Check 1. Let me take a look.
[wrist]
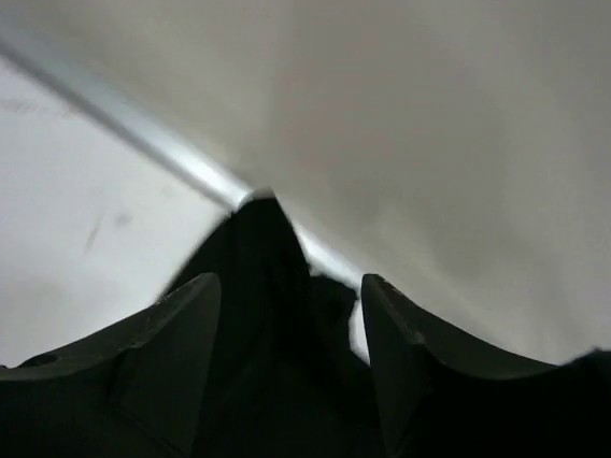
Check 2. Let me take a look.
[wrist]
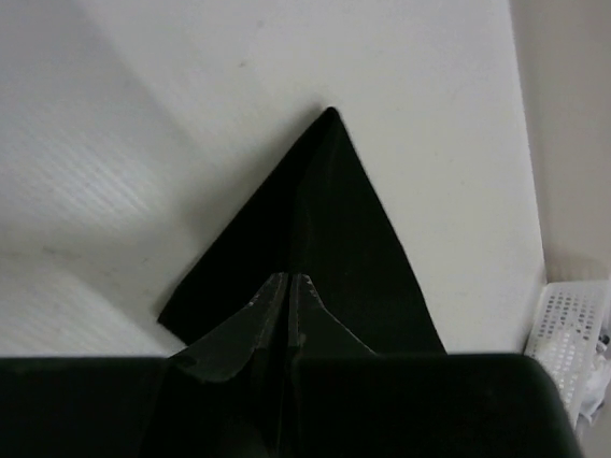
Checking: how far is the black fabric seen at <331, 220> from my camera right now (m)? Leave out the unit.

0.277

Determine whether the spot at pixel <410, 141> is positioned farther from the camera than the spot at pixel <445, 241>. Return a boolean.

False

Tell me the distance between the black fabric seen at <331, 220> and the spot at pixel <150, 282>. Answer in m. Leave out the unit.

0.128

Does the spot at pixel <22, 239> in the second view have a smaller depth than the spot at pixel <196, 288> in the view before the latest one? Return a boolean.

False

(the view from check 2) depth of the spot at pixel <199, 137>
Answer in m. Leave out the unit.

0.198

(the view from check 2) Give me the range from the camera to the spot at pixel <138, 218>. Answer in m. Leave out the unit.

0.180

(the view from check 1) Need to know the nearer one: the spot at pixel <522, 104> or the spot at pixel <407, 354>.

spot at pixel <407, 354>

